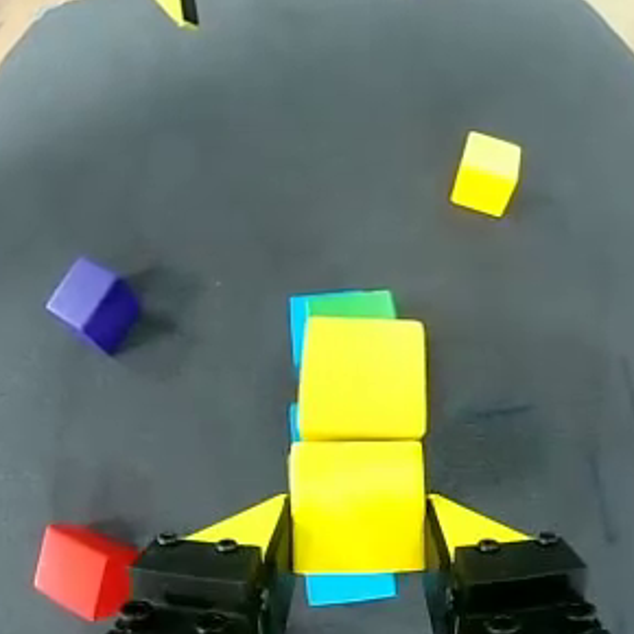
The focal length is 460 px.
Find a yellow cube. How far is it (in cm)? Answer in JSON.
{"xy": [357, 506], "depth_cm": 9.0}
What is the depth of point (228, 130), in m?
0.263
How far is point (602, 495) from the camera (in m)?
0.185
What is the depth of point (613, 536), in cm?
17.7
